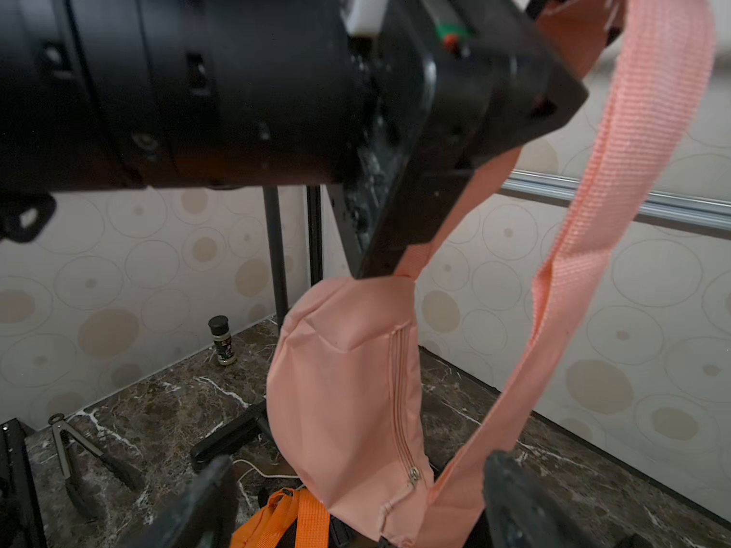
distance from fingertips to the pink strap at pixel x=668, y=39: 0.134 metres
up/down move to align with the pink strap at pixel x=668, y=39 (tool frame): 0.104 metres up
